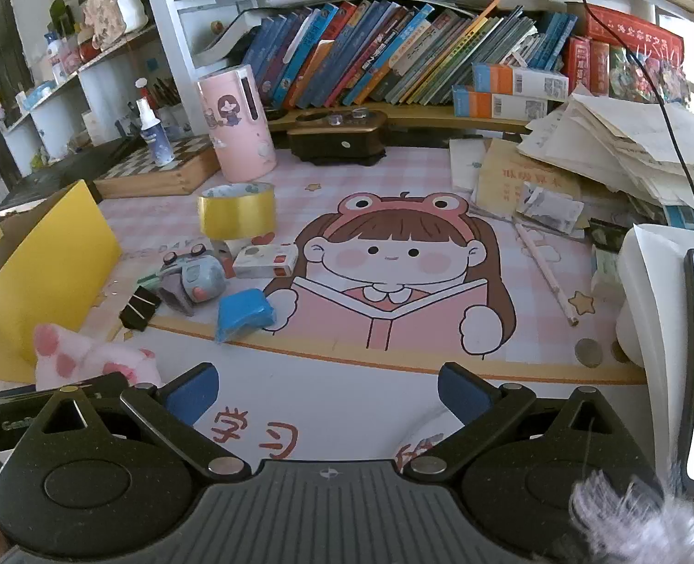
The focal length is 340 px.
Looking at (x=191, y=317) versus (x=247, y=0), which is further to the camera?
(x=247, y=0)

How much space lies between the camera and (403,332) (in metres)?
0.240

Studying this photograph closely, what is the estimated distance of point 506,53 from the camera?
0.390 metres

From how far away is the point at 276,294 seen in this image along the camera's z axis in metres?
0.285

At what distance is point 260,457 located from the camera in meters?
0.185

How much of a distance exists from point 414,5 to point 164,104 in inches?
25.19

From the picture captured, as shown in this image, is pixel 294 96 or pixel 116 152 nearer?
pixel 294 96

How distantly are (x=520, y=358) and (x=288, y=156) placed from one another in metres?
0.430

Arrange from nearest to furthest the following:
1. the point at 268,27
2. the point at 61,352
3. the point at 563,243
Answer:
the point at 61,352
the point at 563,243
the point at 268,27

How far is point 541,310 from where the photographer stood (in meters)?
0.232

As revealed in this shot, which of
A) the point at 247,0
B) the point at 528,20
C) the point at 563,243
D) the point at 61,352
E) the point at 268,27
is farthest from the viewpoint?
the point at 247,0

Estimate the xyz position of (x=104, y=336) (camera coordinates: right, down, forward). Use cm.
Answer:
(-23.8, 5.3, 27.5)

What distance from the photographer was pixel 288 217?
0.371m

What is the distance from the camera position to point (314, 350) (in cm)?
24.0

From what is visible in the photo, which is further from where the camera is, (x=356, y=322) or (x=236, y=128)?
(x=236, y=128)

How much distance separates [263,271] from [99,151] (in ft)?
2.327

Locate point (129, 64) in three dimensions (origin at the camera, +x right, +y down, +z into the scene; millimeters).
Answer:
(-611, -627, 688)

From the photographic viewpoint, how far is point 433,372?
0.214 m

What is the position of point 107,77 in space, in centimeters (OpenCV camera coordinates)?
(-63.3, -55.6, 63.3)

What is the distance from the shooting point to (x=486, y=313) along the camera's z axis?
0.789ft

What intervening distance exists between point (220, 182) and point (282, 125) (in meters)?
0.146

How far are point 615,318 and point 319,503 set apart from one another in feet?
0.896

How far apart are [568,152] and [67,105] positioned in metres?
1.415
